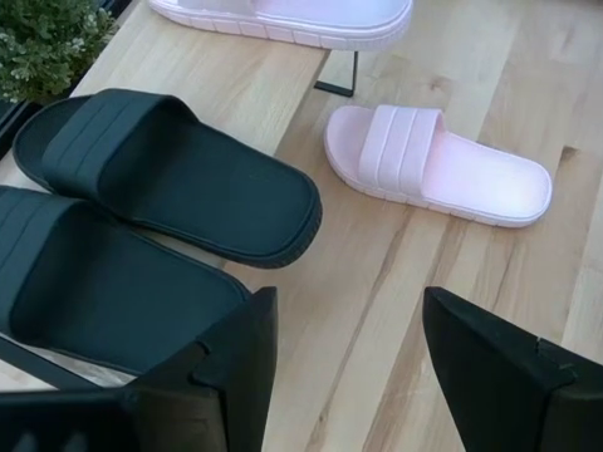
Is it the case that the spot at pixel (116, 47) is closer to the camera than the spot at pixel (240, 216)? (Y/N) N
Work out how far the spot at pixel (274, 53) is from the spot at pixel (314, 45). Approx. 3.6 cm
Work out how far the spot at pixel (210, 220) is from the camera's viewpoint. Approx. 27.3 cm
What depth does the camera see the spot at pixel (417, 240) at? Approx. 43.7 cm
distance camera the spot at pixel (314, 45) Approx. 35.3 cm
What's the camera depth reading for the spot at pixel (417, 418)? Approx. 37.2 cm
